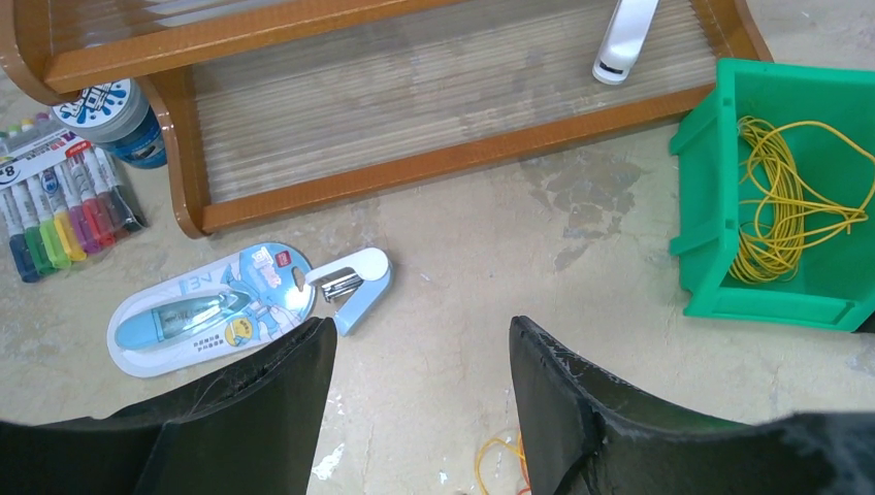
1. To approach the marker pack near column 71, row 211 from its side facing away from the gripper, should you come in from the left or right, in the camera's view?
Left.
2. Would shoving the marker pack near column 71, row 211 leftward bring it closer to the middle of the picture?
No.
3. Which way should the paint pot near column 110, row 116 slide to get farther from the centre of the photo, left or right?
Left.
4. If I add a logo on one half, which half keeps it off the part of the green bin near column 773, row 92, left or right?
Left.
